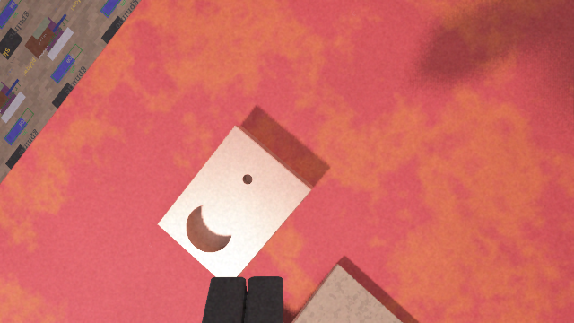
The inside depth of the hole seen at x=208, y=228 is 1.0 cm.
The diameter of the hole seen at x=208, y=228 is 2.8 cm.
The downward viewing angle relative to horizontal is 81 degrees.
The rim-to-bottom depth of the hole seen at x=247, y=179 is 0.7 cm.
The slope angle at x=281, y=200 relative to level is 0 degrees.
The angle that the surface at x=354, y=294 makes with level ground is 28 degrees.
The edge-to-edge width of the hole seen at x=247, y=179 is 0.6 cm.
